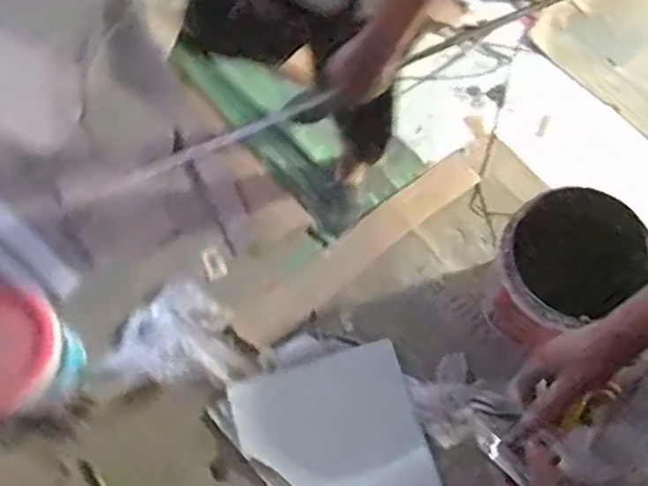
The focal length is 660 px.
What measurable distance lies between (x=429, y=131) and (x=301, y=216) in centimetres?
50.7

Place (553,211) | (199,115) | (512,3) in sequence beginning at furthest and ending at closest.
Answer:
(512,3)
(199,115)
(553,211)

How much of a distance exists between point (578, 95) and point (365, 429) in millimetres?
1223

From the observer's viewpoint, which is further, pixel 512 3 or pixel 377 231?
pixel 512 3

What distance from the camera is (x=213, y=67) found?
6.294ft

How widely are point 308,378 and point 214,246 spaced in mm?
436

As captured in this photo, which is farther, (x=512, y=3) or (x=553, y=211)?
(x=512, y=3)

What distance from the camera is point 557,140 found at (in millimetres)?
2023

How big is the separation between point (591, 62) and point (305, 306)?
121.2cm

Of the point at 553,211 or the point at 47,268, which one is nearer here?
the point at 553,211

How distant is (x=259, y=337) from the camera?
67.55 inches

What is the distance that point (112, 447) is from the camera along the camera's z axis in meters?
1.595

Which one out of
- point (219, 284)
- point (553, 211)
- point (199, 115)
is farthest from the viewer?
point (199, 115)

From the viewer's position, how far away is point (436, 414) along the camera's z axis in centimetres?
170.2

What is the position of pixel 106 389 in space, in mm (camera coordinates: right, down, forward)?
(-526, 353, 1597)

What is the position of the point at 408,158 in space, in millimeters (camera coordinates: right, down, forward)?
(244, -244, 1909)

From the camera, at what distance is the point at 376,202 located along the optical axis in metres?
1.832

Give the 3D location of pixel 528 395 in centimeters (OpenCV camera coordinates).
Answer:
(24.6, 18.3, 79.4)

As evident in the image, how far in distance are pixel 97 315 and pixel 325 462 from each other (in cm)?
68.3

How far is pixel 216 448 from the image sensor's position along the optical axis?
5.305 ft

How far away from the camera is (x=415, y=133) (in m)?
1.998

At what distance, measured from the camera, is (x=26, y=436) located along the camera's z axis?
159.6 centimetres

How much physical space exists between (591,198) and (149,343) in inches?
43.95
